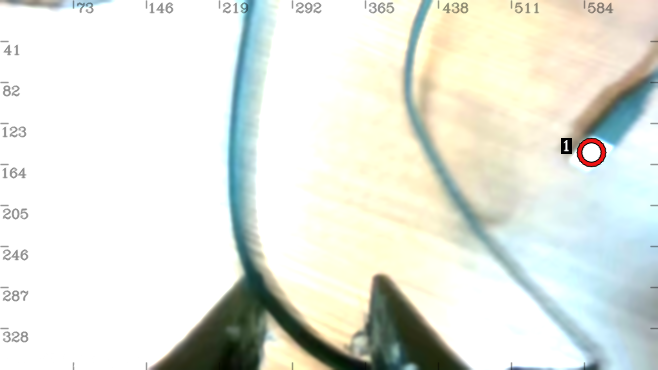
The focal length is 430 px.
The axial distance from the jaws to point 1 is 4.6 inches.
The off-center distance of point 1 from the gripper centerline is 5.3 inches to the right.
